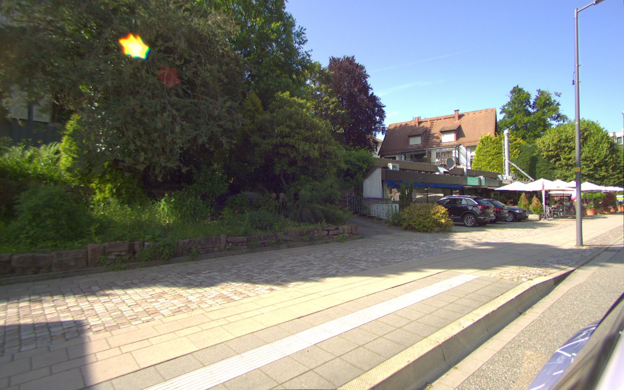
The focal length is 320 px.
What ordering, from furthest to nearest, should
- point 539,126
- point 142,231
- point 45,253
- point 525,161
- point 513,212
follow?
1. point 539,126
2. point 525,161
3. point 513,212
4. point 142,231
5. point 45,253

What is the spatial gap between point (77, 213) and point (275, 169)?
5423 mm

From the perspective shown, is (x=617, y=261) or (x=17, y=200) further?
(x=617, y=261)

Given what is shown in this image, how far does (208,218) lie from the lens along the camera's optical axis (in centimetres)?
921

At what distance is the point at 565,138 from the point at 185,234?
45.3 m

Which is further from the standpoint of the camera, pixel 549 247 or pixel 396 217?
pixel 396 217

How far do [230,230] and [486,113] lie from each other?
56002 millimetres

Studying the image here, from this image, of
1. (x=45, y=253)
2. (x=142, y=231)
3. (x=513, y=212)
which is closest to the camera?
(x=45, y=253)

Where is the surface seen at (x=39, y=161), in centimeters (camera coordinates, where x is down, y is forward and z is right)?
(-73, 819, -680)

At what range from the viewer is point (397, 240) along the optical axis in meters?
10.1

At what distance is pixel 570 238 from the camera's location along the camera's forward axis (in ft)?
37.2

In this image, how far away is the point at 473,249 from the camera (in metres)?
8.62

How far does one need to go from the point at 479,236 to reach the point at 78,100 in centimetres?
1242

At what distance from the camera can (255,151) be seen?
10.1 meters

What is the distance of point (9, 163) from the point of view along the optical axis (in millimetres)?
7569

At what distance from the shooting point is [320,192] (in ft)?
34.6

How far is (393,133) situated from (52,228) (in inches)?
2321

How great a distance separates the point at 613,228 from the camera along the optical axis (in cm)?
1439

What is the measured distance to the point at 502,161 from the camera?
134ft

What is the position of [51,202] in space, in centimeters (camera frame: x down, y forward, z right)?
(20, 609, -483)

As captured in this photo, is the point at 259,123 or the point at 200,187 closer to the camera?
the point at 200,187

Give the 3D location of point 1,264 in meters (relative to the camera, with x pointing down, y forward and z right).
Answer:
(1.13, 5.18, -4.92)

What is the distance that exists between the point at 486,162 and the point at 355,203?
109 feet
